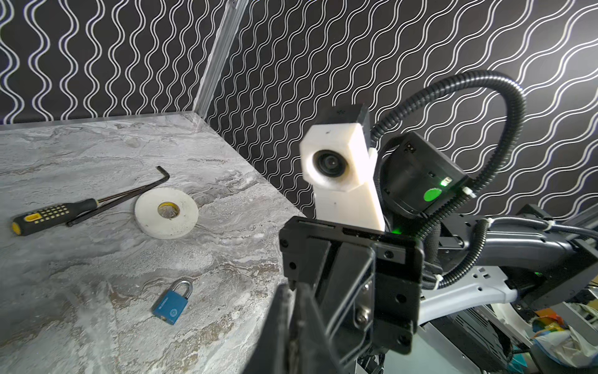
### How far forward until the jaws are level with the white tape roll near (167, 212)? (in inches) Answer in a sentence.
Along where the gripper points, the separation between its tips and the white tape roll near (167, 212) is 12.1 in.

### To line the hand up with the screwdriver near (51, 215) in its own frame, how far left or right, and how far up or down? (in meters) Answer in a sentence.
It's 0.363 m to the left and 0.106 m down in the gripper's frame.

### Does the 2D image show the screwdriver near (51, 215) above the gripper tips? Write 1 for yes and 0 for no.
1.

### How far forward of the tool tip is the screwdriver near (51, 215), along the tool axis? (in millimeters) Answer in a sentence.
Depth-wise, along the approach, the screwdriver near (51, 215) lies in front of the fingers by 200 mm.

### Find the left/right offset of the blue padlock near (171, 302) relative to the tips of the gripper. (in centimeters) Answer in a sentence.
The side-to-side move that centers the gripper on the blue padlock near (171, 302) is 19.3 cm to the left.

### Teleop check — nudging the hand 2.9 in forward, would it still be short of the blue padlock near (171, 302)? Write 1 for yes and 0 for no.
1

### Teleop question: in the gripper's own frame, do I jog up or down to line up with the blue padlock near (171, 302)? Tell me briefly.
It's down in the gripper's frame.

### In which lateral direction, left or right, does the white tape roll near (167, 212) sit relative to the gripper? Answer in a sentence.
Relative to the gripper, the white tape roll near (167, 212) is on the left.

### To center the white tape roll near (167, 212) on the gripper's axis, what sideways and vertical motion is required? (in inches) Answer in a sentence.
The gripper should go 10.5 in to the left and 7.1 in down.

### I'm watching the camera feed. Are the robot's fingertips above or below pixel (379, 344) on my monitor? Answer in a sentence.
The robot's fingertips appear above pixel (379, 344) in the photo.

